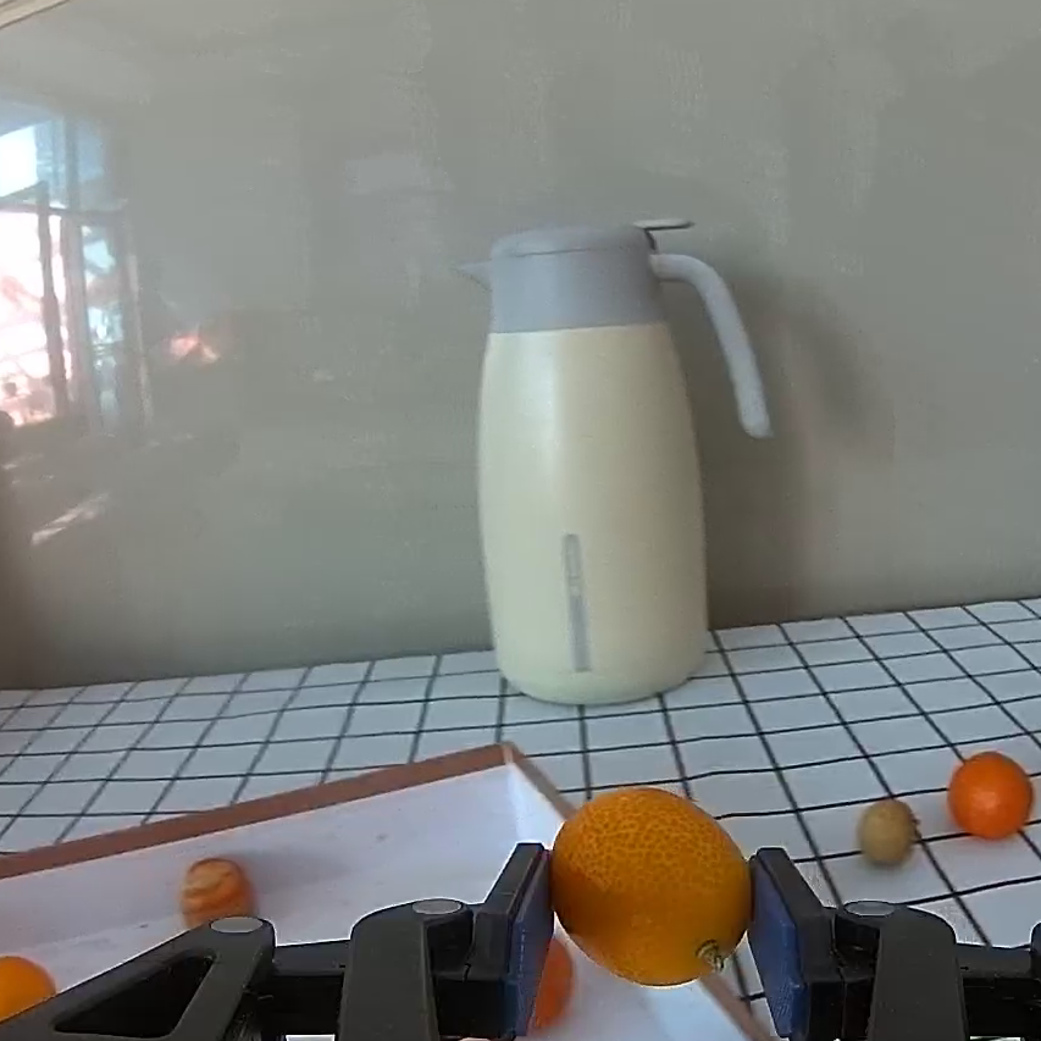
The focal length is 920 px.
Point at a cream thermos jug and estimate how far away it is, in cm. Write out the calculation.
Position in the image: (590, 488)
Edge pixels: (621, 225), (628, 701)
Size in pixels = √((628 − 621)² + (701 − 225)²) = 476 px
Physical size ≈ 27.4 cm
Distance = focal length × physical size / size in pixels = 920 × 27.4 / 476 = 53.0 cm
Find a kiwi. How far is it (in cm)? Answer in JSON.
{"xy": [887, 831], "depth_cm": 37.0}
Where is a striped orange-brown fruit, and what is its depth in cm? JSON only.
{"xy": [216, 891], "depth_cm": 33.3}
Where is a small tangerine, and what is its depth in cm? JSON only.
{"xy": [11, 987], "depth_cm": 26.5}
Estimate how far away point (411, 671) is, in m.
0.609
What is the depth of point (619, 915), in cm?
13.9
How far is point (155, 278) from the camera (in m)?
0.558
